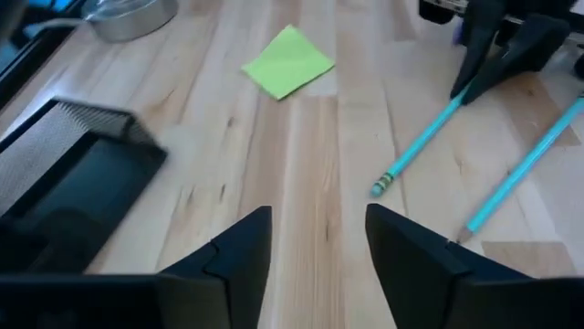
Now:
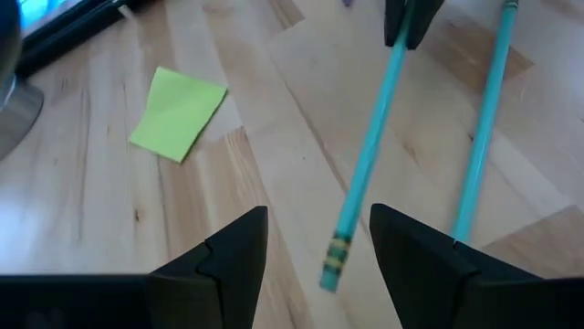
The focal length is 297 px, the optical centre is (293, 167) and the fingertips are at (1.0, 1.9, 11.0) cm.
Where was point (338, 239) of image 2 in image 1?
[387, 176]
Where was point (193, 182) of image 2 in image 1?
[284, 118]
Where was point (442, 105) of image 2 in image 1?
[496, 144]
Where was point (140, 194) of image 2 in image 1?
[239, 108]
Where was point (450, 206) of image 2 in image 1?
[472, 207]
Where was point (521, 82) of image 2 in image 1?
[563, 152]
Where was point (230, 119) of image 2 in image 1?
[329, 86]
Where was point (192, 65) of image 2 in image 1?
[312, 35]
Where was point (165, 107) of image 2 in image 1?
[279, 57]
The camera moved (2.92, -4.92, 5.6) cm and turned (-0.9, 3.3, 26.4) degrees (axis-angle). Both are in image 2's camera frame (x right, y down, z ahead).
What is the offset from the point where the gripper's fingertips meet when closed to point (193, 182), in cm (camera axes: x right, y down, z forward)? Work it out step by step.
Match in image 1: (284, 118)
Lens distortion: small
Without the rotation = (284, 118) rotated by (0.9, -3.3, -26.4) degrees = (245, 126)
Shift in y = 126 - 182 = -56 px
Pixels from centre = 126 - 167 = -41 px
Depth = (focal length * move down - pixels from centre * move ahead) / shift = (297 * (-4.92) - (-41) * 5.6) / (-56) = (-1461.24 - (-229.6)) / (-56) = -1231.64 / (-56) = 22.0 cm
Right of the camera = (x - centre x) * depth / focal length = (193 - 293) * 22.0 / 297 = -7.4 cm
Down from the camera = (y - centre y) * depth / focal length = (182 - 167) * 22.0 / 297 = 1.1 cm
From the fingertips = (right, down, depth) - fingertips = (-7.4, 1.1, 22.0) - (1.0, 1.9, 11.0) = (-8.4, -0.8, 11.0) cm
Between the fingers? no
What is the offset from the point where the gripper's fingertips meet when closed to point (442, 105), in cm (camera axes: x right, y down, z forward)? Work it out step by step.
Match in image 1: (496, 144)
Lens distortion: small
Without the rotation = (496, 144) rotated by (0.9, -3.3, -26.4) degrees = (442, 59)
Shift in y = 59 - 105 = -46 px
Pixels from centre = 59 - 167 = -108 px
Depth = (focal length * move down - pixels from centre * move ahead) / shift = (297 * (-4.92) - (-108) * 5.6) / (-46) = (-1461.24 - (-604.8)) / (-46) = -856.44 / (-46) = 18.6 cm
Right of the camera = (x - centre x) * depth / focal length = (442 - 293) * 18.6 / 297 = 9.3 cm
Down from the camera = (y - centre y) * depth / focal length = (105 - 167) * 18.6 / 297 = -3.9 cm
From the fingertips = (right, down, depth) - fingertips = (9.3, -3.9, 18.6) - (1.0, 1.9, 11.0) = (8.3, -5.8, 7.6) cm
Between the fingers? no
